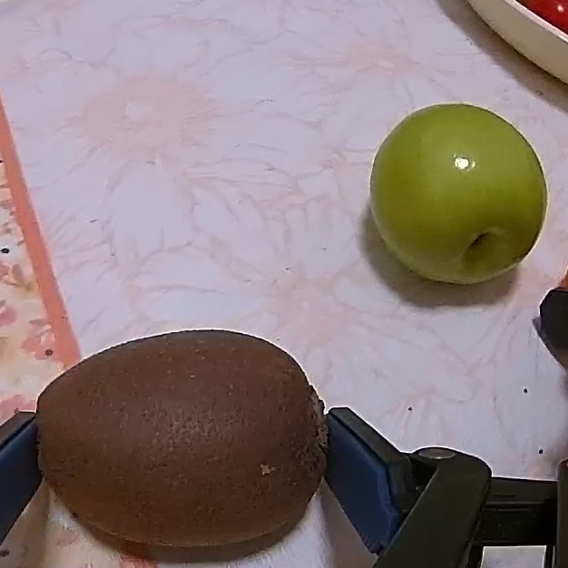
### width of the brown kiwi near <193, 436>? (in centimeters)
6.2 centimeters

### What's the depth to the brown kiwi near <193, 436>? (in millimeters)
131 millimeters

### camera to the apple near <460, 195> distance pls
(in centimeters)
17.2 centimeters

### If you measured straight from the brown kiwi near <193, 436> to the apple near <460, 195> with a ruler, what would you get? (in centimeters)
9.9 centimeters

